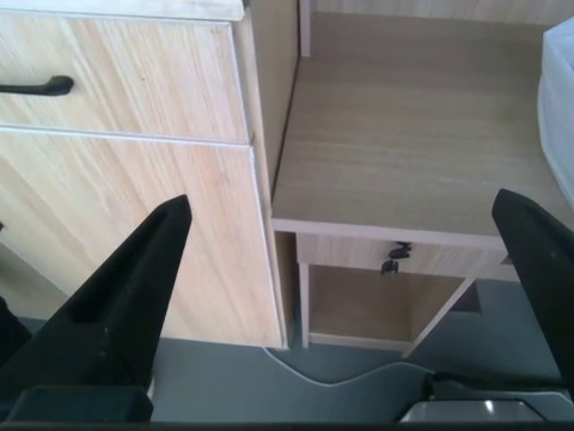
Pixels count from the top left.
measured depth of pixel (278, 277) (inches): 25.9
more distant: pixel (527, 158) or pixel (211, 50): pixel (527, 158)
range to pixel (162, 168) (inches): 17.7
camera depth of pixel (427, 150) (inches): 21.3
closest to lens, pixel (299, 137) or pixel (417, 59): pixel (299, 137)
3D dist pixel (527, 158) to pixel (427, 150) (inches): 5.4
